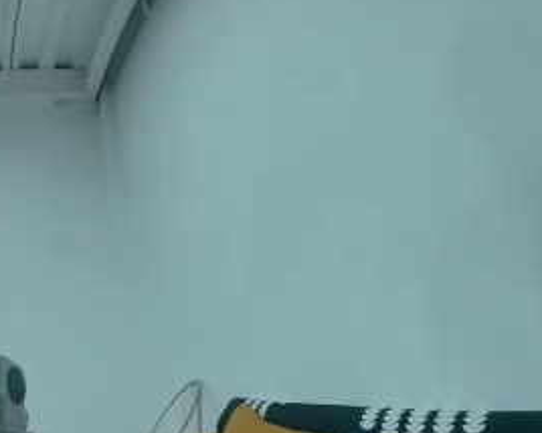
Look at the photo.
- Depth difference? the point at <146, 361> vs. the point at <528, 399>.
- Around 131.7cm deeper.
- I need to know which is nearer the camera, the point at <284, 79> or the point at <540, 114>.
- The closer one is the point at <540, 114>.
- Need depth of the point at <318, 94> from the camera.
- Its depth is about 74.3cm.
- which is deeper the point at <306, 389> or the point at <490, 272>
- The point at <306, 389>, it's more distant.
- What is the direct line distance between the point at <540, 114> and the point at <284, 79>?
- Straight line: 61.7cm.
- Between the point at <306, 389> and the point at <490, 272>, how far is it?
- Somewhere around 62.1cm.
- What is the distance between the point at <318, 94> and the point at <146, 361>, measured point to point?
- Around 158.6cm.
